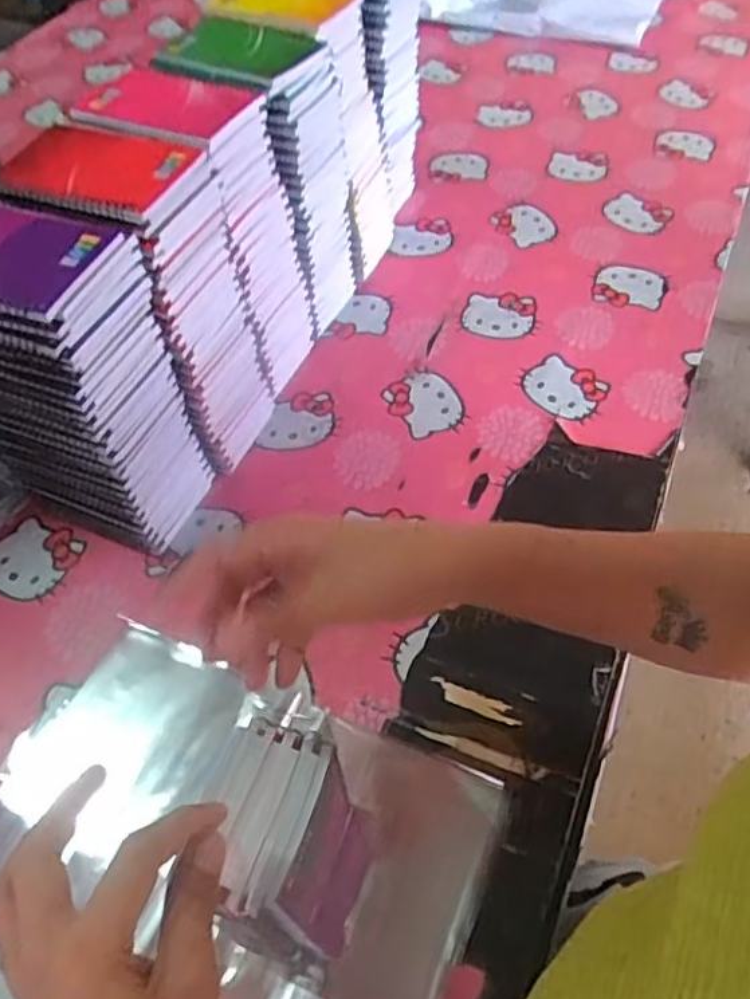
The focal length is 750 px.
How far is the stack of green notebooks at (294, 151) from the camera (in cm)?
74.4
